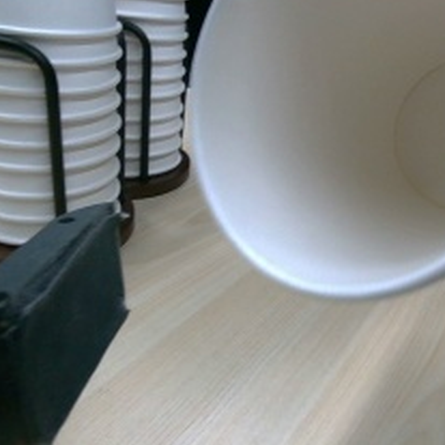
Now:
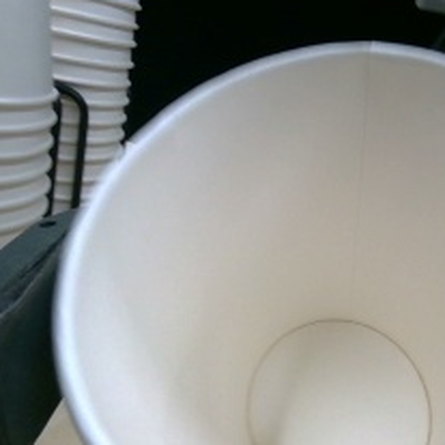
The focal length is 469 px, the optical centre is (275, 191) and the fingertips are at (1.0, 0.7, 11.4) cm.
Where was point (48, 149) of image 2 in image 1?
[116, 84]
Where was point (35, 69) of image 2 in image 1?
[99, 1]
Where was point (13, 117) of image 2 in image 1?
[83, 49]
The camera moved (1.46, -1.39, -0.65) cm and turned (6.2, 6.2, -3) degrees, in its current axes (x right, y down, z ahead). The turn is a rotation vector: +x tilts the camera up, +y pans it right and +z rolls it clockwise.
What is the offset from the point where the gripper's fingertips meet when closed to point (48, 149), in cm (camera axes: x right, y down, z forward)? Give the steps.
Match in image 1: (116, 84)
Lens distortion: small
Without the rotation = (116, 84) rotated by (-6.2, -6.2, 3) degrees = (66, 123)
Shift in y = 123 - 149 = -26 px
Pixels from centre = 123 - 191 = -68 px
Depth = (focal length * move down - pixels from centre * move ahead) / shift = (469 * (-1.39) - (-68) * (-0.65)) / (-26) = (-651.91 - 44.2) / (-26) = -696.11 / (-26) = 26.8 cm
Right of the camera = (x - centre x) * depth / focal length = (48 - 275) * 26.8 / 469 = -13.0 cm
Down from the camera = (y - centre y) * depth / focal length = (149 - 191) * 26.8 / 469 = -2.4 cm
From the fingertips = (right, down, depth) - fingertips = (-13.0, -2.4, 26.8) - (1.0, 0.7, 11.4) = (-14.0, -3.1, 15.4) cm
Would closing now pinch that exact spot? no
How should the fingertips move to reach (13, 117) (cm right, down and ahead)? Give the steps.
Match in image 1: (83, 49)
Lens distortion: small
Without the rotation = (83, 49) rotated by (-6.2, -6.2, 3) degrees = (34, 86)
Shift in y = 86 - 117 = -31 px
Pixels from centre = 86 - 191 = -105 px
Depth = (focal length * move down - pixels from centre * move ahead) / shift = (469 * (-1.39) - (-105) * (-0.65)) / (-31) = (-651.91 - 68.25) / (-31) = -720.16 / (-31) = 23.2 cm
Right of the camera = (x - centre x) * depth / focal length = (13 - 275) * 23.2 / 469 = -13.0 cm
Down from the camera = (y - centre y) * depth / focal length = (117 - 191) * 23.2 / 469 = -3.7 cm
From the fingertips = (right, down, depth) - fingertips = (-13.0, -3.7, 23.2) - (1.0, 0.7, 11.4) = (-14.0, -4.4, 11.8) cm
Would closing now pinch that exact spot? no
